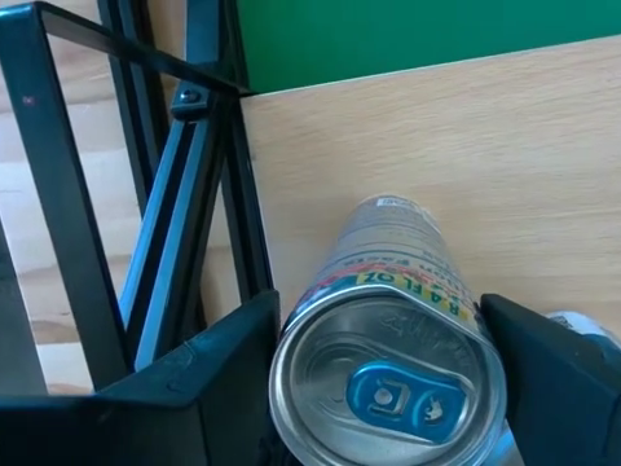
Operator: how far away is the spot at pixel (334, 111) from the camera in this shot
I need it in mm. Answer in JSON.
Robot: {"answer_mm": 208}
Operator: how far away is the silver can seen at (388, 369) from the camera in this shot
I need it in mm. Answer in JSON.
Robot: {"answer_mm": 84}
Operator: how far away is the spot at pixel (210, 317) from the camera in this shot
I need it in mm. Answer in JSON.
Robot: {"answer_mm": 295}
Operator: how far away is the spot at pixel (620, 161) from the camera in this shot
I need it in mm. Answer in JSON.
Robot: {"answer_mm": 189}
